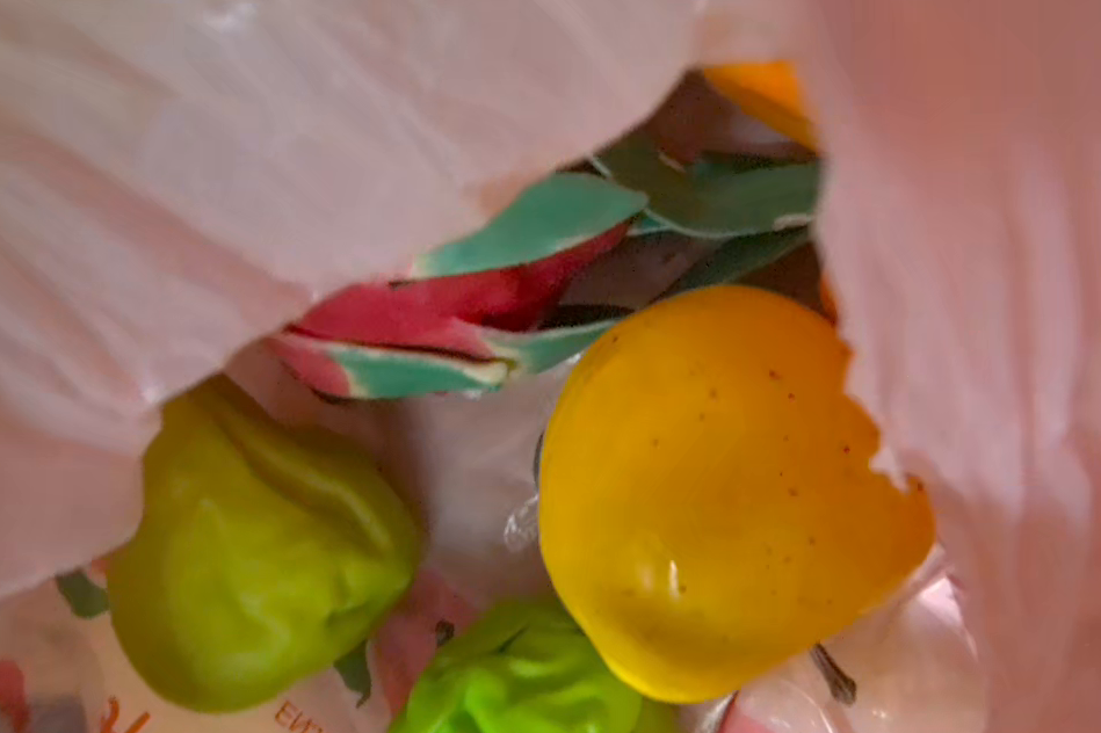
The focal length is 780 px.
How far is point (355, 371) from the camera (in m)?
0.17
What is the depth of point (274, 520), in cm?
17.9
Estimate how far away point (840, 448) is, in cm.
12.9
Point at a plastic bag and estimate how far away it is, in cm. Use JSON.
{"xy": [59, 41], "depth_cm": 6.0}
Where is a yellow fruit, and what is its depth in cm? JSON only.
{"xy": [732, 534], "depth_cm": 12.7}
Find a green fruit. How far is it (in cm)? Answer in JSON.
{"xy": [268, 563], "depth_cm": 17.7}
